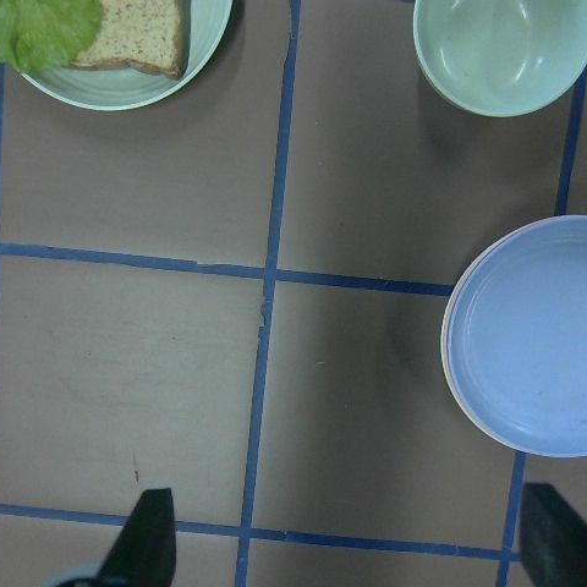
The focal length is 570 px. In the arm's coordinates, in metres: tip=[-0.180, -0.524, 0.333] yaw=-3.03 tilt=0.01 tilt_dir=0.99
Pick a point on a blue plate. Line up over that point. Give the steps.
Blue plate: pixel (566, 321)
Spot straight below the gripper: (316, 316)
Offset right in the picture ≈ 0.220 m
Offset up in the picture ≈ -0.005 m
Picture right, in the arm's axes = (cos(yaw), sin(yaw)) = (cos(-3.03), sin(-3.03)) = (-0.994, -0.111)
Picture up, in the arm's axes = (-sin(yaw), cos(yaw)) = (0.111, -0.994)
Move = offset right × picture right + offset up × picture up = 0.220 × (-0.994, -0.111) + (-0.005) × (0.111, -0.994) = (-0.219, -0.019) m
New position = tip + move = (-0.180, -0.524) + (-0.219, -0.019) = (-0.399, -0.543) m
Distance to move = √((-0.219)² + (-0.019)²) = 0.220 m
Already lined up (within 0.02 m)? 0.220 ≥ 0.02, so no
